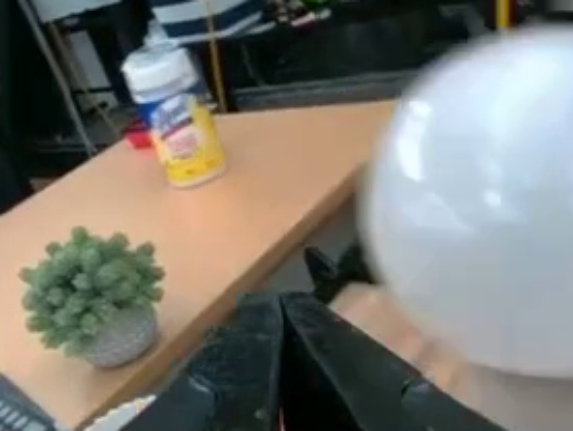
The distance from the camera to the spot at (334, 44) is 3.079 metres.
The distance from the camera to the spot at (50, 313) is 0.652 metres.
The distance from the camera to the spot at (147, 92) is 1.068 metres.
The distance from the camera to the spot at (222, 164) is 1.140 metres.
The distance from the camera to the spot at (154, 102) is 1.071 metres.
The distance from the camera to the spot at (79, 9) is 3.655 metres.
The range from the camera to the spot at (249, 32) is 2.394 metres.
